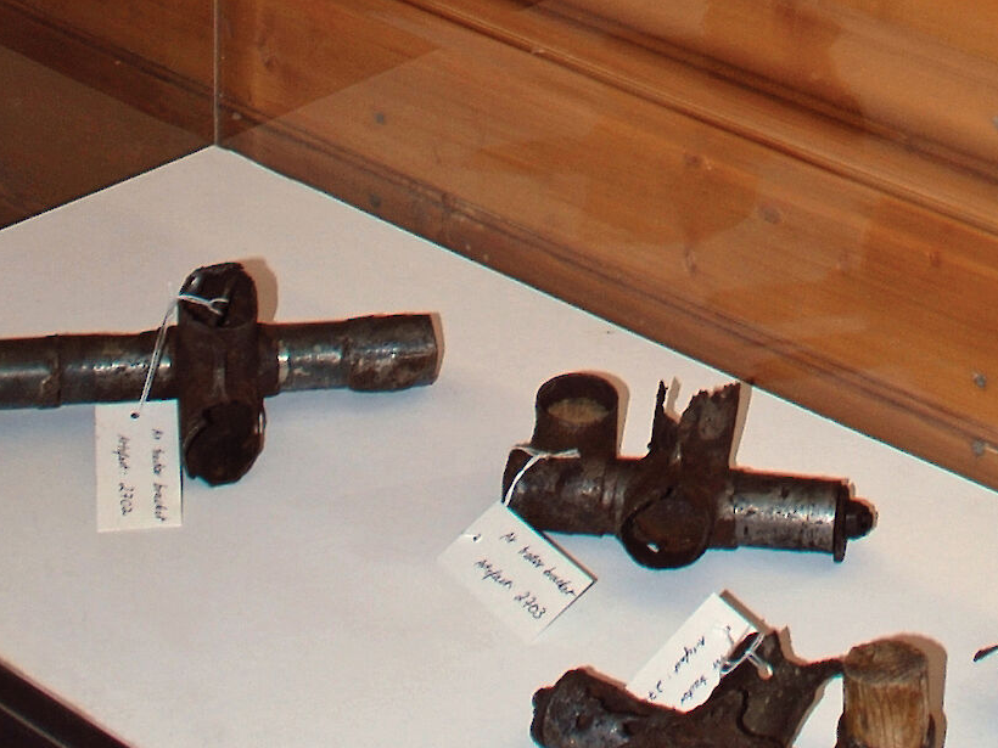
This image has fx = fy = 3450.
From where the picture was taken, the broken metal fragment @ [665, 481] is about forty-six inches away.
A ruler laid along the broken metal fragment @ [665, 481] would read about five inches.
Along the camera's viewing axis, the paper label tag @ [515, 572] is forty-six inches out.
